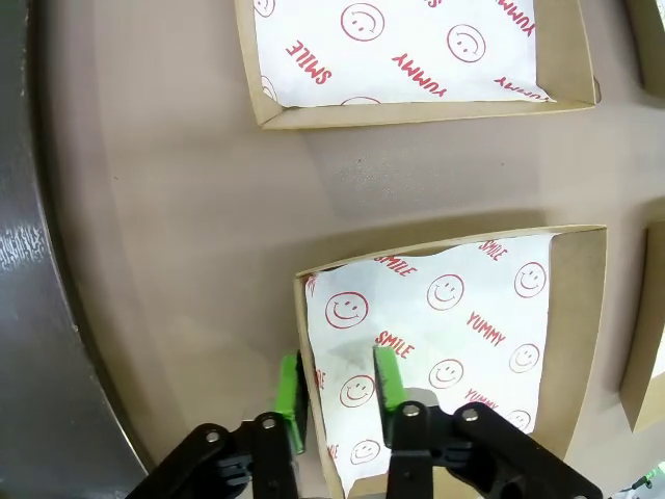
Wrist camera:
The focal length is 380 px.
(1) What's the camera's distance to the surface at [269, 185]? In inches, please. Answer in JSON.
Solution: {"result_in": 5.8}
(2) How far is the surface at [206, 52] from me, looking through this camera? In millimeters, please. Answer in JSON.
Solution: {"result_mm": 131}
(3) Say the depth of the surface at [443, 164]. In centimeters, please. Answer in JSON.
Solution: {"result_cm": 15.0}
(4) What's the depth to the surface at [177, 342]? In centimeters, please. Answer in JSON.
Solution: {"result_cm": 16.2}
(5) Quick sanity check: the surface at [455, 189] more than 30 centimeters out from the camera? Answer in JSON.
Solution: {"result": false}
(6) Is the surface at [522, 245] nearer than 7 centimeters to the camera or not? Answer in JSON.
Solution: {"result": false}
